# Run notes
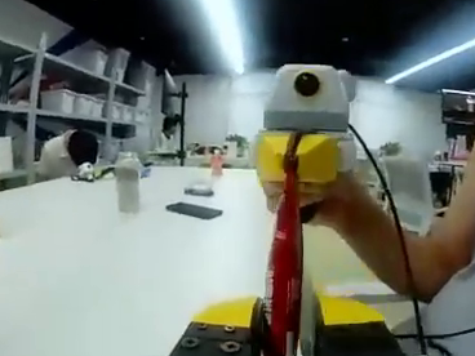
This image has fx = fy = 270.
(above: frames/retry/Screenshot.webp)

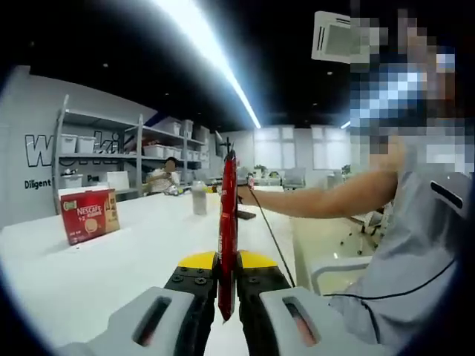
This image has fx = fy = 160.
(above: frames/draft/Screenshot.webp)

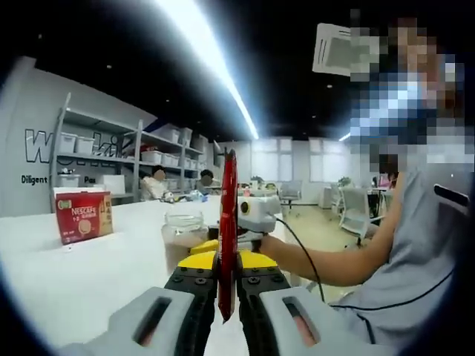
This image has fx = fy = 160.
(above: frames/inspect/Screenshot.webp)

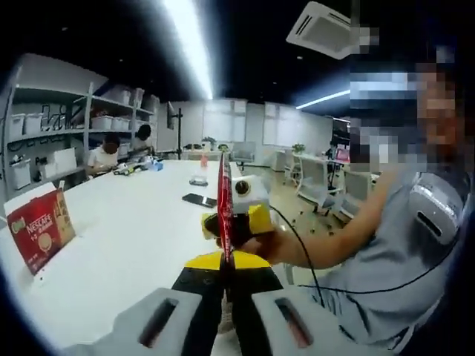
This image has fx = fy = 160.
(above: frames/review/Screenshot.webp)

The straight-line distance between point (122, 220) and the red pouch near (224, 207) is fifty-two centimetres.
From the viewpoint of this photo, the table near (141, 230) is forty-two centimetres away.
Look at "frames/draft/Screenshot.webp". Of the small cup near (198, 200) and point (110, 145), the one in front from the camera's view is the small cup near (198, 200).
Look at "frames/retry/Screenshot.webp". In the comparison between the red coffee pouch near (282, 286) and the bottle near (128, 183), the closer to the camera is the red coffee pouch.
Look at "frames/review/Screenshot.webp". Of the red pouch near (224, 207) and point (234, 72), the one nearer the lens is the red pouch near (224, 207).
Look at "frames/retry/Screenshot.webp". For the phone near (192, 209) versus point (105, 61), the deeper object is point (105, 61).
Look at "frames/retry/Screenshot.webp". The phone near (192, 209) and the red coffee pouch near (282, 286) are seventy centimetres apart.
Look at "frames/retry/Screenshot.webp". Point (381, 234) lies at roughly twenty-eight centimetres from the camera.
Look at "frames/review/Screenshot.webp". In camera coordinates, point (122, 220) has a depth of forty-five centimetres.
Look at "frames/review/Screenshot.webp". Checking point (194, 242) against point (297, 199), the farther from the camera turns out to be point (297, 199).
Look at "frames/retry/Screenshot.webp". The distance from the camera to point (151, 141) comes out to five hundred centimetres.
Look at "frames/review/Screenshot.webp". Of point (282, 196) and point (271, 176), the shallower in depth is point (282, 196).
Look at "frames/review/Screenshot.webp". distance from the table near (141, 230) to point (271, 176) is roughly four hundred forty-one centimetres
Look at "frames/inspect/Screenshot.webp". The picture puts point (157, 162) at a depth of two hundred eighty-nine centimetres.
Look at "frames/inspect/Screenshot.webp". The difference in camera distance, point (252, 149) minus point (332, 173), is one hundred five centimetres.
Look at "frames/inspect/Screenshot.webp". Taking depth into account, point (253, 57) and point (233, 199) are two hundred thirty-four centimetres apart.
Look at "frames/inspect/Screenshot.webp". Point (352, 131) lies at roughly three hundred sixty-eight centimetres from the camera.
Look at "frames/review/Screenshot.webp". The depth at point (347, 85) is two hundred thirty-six centimetres.
